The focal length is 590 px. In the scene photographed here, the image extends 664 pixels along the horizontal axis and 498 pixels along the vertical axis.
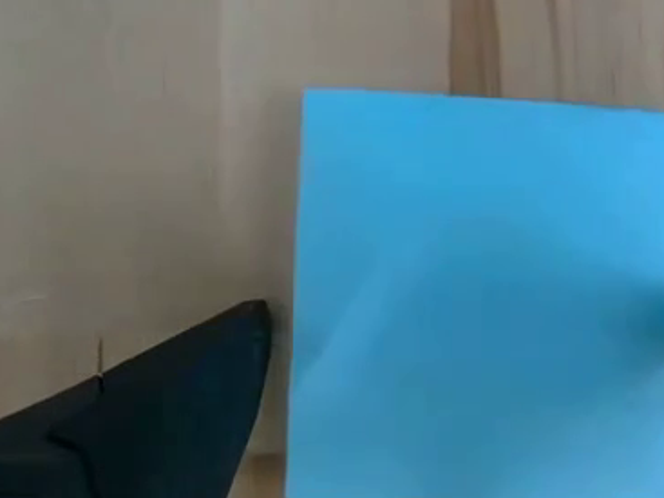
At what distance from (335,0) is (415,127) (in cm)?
3.4

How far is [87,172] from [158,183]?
0.044ft

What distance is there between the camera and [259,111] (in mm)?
118

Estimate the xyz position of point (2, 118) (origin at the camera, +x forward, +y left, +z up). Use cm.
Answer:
(12.3, 6.2, 2.5)

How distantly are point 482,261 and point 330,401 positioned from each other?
0.04 meters

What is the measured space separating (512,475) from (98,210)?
9.2cm

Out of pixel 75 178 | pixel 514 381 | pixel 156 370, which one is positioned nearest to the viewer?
pixel 156 370

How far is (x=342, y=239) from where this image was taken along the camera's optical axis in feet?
0.34

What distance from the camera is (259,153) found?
0.388 feet

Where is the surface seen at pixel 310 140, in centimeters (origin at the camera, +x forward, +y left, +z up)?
(10.4, 0.3, 1.9)

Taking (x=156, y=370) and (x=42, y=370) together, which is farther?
(x=42, y=370)

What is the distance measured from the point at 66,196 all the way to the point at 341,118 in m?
0.06

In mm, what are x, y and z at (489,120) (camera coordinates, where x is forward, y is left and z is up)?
(100, -28, 23)

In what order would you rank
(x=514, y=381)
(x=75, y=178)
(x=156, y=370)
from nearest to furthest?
(x=156, y=370) → (x=514, y=381) → (x=75, y=178)

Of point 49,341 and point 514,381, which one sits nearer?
point 514,381

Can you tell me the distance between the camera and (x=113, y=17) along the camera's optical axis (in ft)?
0.39

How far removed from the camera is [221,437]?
0.09 meters

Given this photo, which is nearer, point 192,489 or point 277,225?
point 192,489

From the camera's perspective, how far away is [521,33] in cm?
11.1

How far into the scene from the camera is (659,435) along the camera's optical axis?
0.10 meters

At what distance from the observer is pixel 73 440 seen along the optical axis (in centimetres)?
6.5

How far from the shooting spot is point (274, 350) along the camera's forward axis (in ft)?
0.39

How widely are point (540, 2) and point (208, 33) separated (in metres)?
0.07
